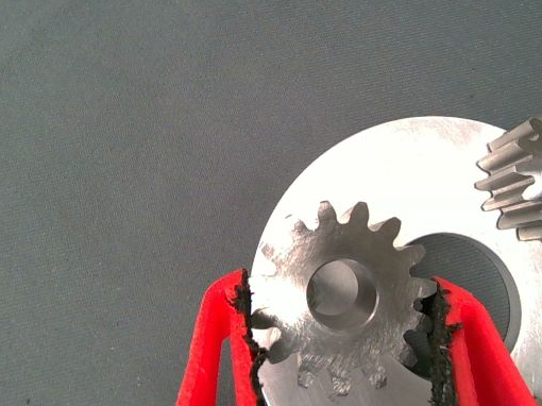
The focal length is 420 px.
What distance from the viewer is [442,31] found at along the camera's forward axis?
0.161m

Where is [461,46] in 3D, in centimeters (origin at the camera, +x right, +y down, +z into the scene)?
(7.7, -6.3, 16.0)

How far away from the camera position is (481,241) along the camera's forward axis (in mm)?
139

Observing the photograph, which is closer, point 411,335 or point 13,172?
point 411,335

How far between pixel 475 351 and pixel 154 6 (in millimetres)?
160

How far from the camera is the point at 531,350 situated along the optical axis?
0.134 metres

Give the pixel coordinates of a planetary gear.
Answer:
(341, 288)

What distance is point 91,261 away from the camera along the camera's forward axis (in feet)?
0.487

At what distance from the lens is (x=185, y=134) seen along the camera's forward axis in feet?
0.507

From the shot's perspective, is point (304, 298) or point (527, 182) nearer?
point (304, 298)

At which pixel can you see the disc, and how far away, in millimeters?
(428, 158), 144 millimeters

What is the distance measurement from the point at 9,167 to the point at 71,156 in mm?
23

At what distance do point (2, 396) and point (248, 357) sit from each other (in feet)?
0.368

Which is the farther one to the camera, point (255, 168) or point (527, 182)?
point (255, 168)

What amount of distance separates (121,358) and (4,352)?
3.9 centimetres

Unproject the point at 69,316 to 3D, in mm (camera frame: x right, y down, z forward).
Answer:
(-69, 39, 146)

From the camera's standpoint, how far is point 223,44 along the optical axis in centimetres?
16.0

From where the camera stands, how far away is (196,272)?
0.483 feet

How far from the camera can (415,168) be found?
14.4 centimetres
